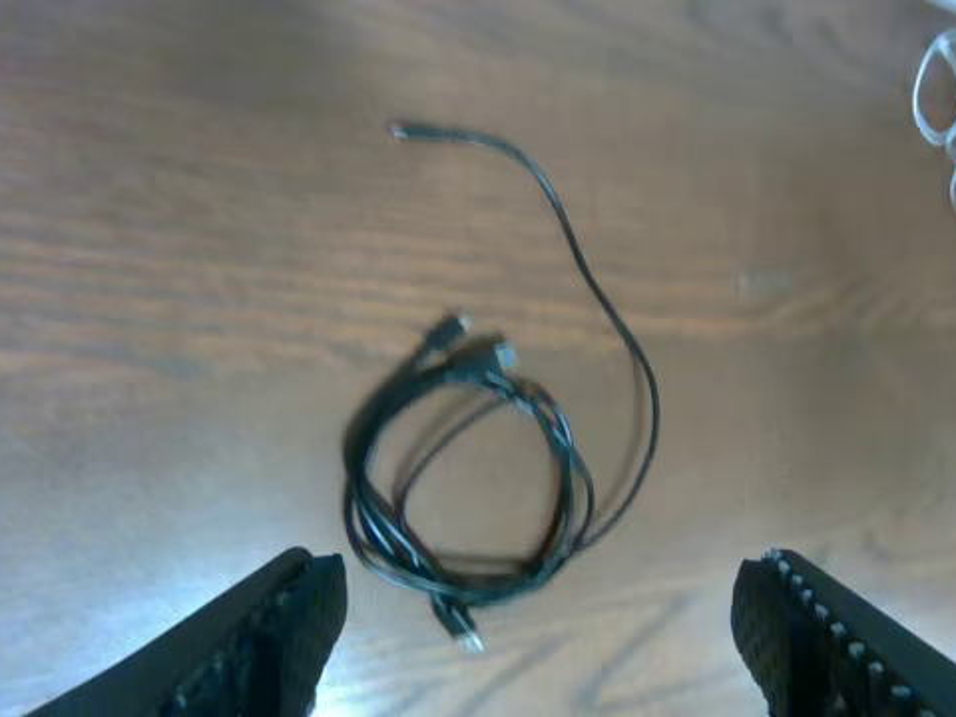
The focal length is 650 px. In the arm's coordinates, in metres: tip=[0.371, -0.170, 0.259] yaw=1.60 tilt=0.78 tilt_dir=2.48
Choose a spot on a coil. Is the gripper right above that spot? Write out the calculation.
Coil: at (469, 469)
Where the gripper would land: (252, 480)
Error right in the image ≈ 0.118 m
Error up in the image ≈ 0.005 m
Image right, in the arm's axes = (cos(yaw), sin(yaw)) = (cos(1.60), sin(1.60)) = (-0.029, 1.000)
Image up, in the arm's axes = (-sin(yaw), cos(yaw)) = (-1.000, -0.029)
Move = error right × image right + error up × image up = 0.118 × (-0.029, 1.000) + 0.005 × (-1.000, -0.029) = (-0.008, 0.118) m
Target = tip + move = (0.371, -0.170) + (-0.008, 0.118) = (0.363, -0.052) m
Length of the move = √((-0.008)² + 0.118²) = 0.118 m
Lined up (within 0.02 m)? 0.118 ≥ 0.02, so no
